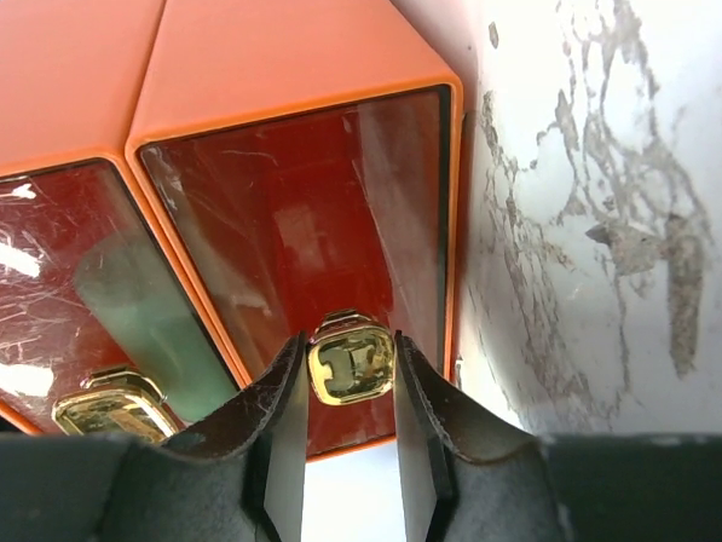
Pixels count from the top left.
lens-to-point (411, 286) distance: 14cm
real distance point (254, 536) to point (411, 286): 9cm
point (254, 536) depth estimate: 6cm
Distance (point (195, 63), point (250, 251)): 5cm
